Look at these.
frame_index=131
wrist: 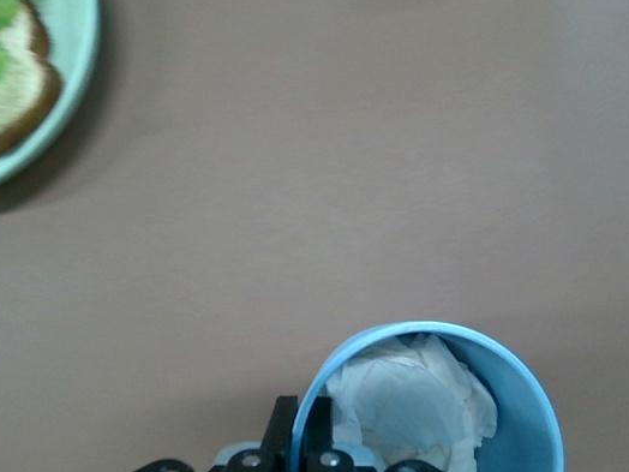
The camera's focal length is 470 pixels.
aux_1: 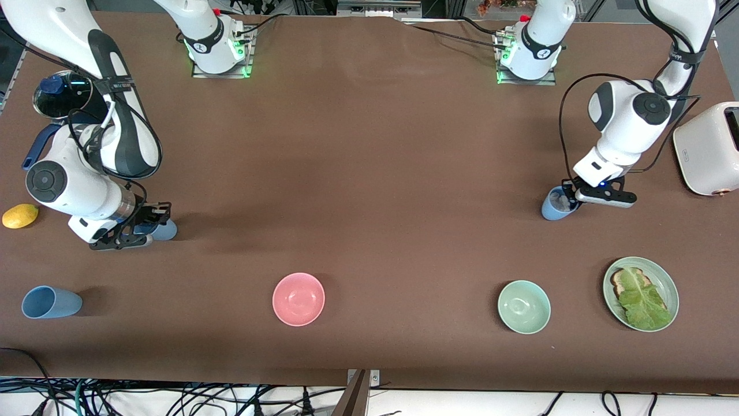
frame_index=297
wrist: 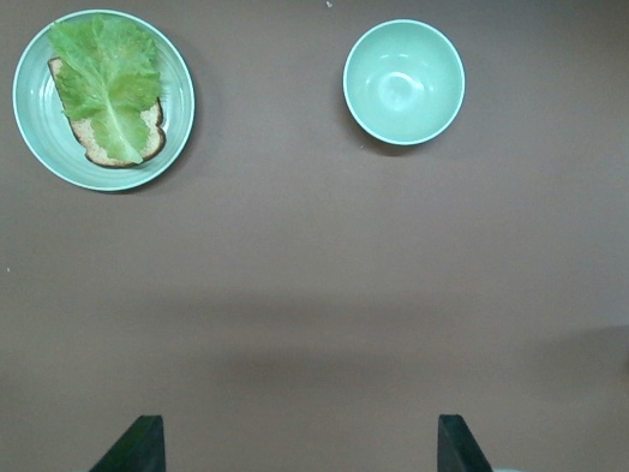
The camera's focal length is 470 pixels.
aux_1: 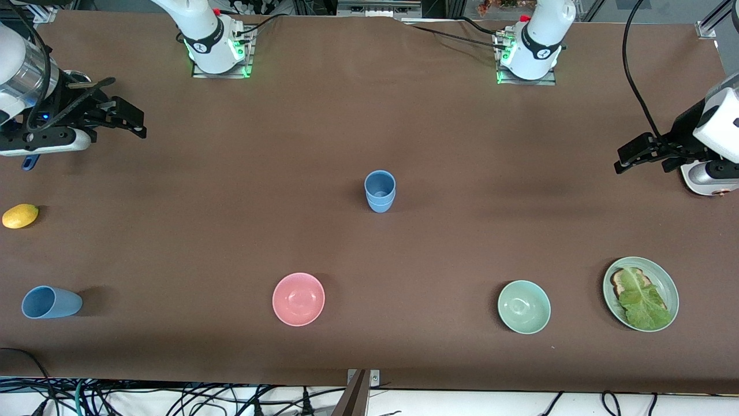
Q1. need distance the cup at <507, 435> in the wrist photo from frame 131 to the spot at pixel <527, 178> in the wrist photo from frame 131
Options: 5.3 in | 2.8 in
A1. 5.3 in

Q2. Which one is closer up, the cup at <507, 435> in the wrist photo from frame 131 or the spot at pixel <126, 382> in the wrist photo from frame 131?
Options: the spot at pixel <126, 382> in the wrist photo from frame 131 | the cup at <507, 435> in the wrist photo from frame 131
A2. the cup at <507, 435> in the wrist photo from frame 131

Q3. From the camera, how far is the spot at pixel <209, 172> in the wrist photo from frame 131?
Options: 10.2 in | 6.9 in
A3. 10.2 in

